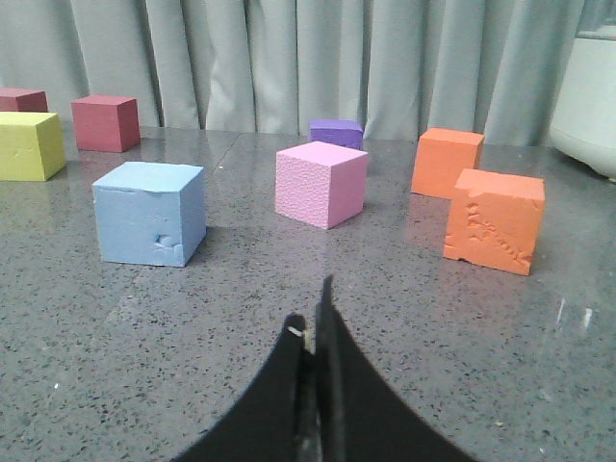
> Forward gap along the tool axis between gripper tips and the purple cube at pixel <345, 134> (m)? Number only.
0.441
> pointing line of jaws within 0.028 meters of the purple cube at pixel <345, 134>
No.
